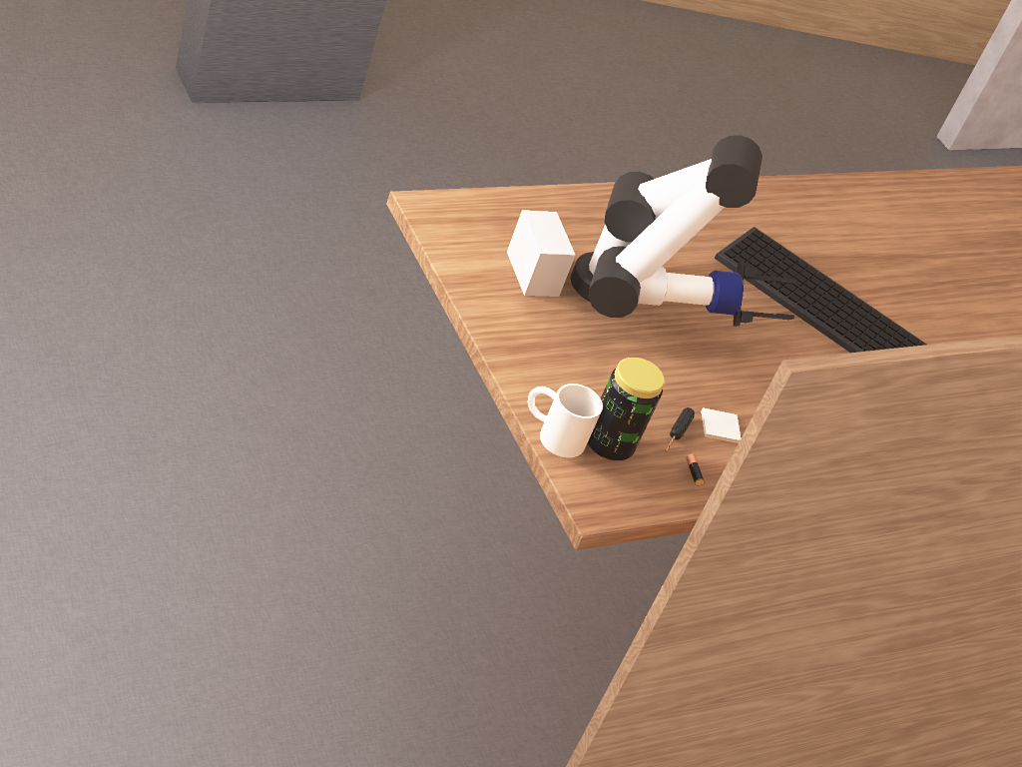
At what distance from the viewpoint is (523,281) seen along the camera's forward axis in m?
2.66

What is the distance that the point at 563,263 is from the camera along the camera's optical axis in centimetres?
262.8

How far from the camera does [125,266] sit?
3.58 m

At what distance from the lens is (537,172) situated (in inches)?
167.74

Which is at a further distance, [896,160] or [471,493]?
[896,160]

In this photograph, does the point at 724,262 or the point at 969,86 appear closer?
the point at 724,262

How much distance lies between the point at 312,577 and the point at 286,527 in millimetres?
124

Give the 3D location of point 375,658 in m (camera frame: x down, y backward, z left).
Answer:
(0.489, -3.025, 0.241)

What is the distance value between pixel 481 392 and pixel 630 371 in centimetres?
126.2

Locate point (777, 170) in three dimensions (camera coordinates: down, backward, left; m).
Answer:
(-0.575, -4.590, -0.721)

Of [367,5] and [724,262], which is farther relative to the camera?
[367,5]

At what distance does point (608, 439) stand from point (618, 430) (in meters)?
0.02

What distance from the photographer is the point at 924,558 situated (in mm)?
2329

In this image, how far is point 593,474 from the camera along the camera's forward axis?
2409 millimetres

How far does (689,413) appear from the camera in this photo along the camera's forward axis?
2.54 m

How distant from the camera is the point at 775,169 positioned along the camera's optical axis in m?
4.59

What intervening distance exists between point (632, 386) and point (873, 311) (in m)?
0.69
